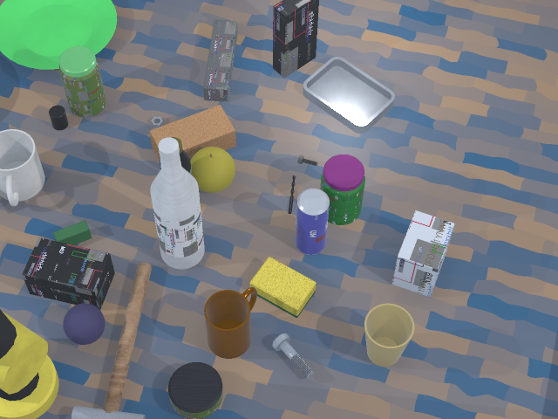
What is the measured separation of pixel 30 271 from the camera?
5.394 ft

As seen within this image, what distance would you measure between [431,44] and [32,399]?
3.377 feet

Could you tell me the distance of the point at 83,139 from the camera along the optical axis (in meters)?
1.877

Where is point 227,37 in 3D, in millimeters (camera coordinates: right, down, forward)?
(-99, -334, 1969)

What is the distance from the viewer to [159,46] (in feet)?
6.577

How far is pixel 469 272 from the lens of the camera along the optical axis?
1.729m

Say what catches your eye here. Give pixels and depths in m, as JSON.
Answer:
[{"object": "box", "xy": [68, 273], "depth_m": 1.643}, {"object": "jar", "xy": [343, 188], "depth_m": 1.681}]

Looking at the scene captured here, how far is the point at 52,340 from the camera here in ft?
5.419

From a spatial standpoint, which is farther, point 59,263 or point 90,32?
point 90,32

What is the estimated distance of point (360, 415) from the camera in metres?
1.585

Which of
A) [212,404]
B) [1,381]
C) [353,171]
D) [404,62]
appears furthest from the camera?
[404,62]

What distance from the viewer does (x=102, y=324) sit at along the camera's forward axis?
162.0cm

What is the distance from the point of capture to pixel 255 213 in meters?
1.791

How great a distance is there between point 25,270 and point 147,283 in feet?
0.656

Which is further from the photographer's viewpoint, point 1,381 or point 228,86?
point 228,86

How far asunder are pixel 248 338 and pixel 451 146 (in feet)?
1.813

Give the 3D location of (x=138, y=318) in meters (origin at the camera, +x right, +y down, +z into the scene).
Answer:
(-0.230, 0.178, 1.653)

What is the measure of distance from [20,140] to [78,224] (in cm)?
19.4
